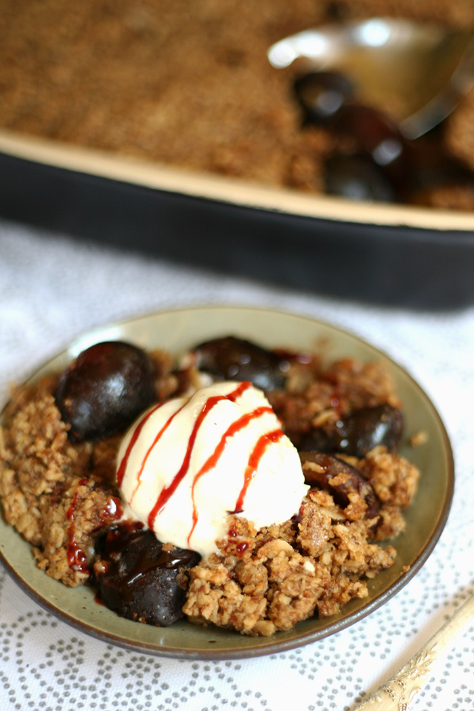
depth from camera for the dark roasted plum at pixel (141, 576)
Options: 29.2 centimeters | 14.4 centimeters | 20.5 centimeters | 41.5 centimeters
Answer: 29.2 centimeters
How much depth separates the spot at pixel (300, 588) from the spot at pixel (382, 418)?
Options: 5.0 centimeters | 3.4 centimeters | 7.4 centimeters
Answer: 5.0 centimeters
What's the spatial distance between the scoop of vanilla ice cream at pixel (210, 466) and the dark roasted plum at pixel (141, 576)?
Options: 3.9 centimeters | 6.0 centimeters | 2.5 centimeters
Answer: 3.9 centimeters
